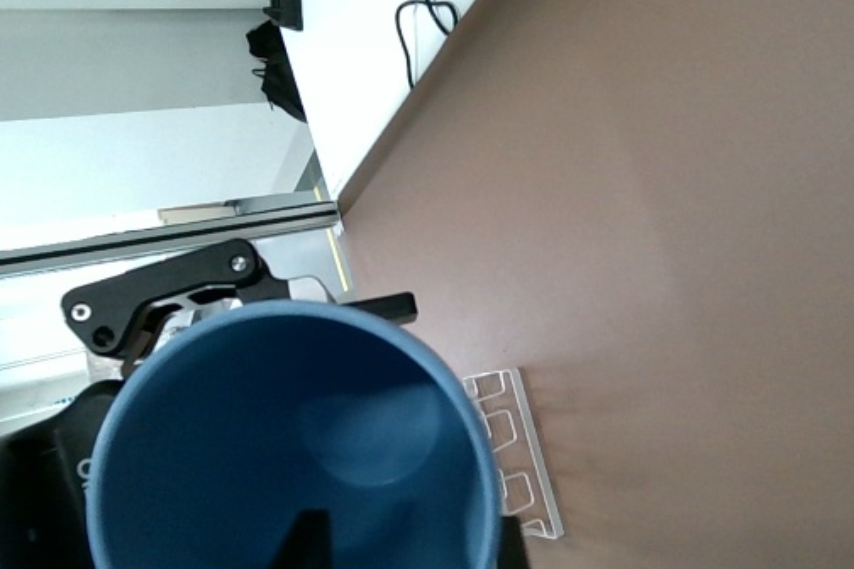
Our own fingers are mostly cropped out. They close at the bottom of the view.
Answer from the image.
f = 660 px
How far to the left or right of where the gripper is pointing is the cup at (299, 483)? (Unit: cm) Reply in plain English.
Just about 3.5 cm to the left.
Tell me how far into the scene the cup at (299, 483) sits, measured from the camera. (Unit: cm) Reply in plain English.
The depth is 19.6 cm.
